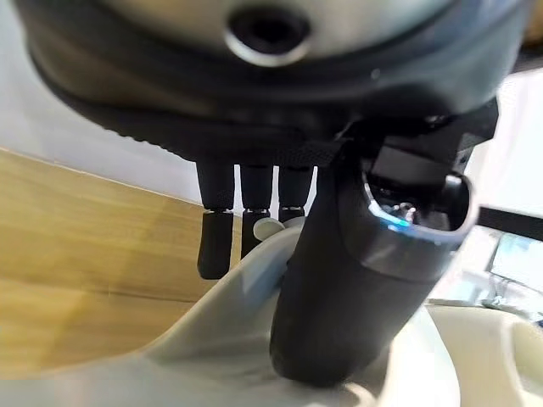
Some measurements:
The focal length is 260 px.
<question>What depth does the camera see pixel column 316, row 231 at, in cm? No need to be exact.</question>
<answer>7</answer>
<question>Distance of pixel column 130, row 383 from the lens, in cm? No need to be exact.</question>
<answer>11</answer>
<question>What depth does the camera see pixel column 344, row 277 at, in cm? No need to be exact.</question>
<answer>7</answer>
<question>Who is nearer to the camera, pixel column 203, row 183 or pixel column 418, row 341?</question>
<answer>pixel column 418, row 341</answer>
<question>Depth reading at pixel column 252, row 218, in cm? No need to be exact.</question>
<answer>14</answer>
